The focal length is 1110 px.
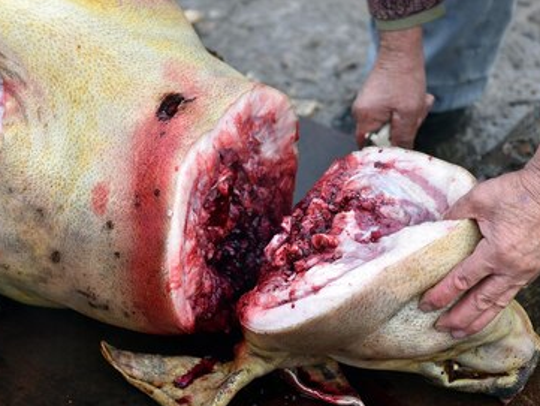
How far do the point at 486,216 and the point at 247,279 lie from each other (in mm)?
575

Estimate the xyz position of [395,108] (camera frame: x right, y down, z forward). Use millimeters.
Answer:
(315, -236, 2762)

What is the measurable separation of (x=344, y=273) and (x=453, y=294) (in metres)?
0.21

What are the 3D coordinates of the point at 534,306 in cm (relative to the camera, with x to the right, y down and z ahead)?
(62, 24, 255)

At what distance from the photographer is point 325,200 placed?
228 centimetres

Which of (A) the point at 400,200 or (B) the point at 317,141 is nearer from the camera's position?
(A) the point at 400,200

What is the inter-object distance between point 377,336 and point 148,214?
1.64ft

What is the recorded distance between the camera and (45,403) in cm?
240

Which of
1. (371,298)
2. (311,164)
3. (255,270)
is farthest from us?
(311,164)

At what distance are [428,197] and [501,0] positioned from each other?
140cm

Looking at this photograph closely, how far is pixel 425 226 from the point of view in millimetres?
2088

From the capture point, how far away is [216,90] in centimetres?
228

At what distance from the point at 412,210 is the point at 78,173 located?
67cm

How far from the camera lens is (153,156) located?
218cm

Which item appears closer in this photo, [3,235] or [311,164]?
[3,235]

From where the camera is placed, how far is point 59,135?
2.26m

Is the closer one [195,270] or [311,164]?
[195,270]

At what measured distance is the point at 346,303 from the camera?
79.3 inches

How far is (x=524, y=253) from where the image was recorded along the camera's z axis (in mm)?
2023

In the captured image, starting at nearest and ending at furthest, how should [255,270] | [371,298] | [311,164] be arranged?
1. [371,298]
2. [255,270]
3. [311,164]

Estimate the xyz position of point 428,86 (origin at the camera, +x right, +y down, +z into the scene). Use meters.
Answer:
(0.52, -0.38, 3.57)

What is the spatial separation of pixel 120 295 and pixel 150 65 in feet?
1.57

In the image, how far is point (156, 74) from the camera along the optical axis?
2.30 metres
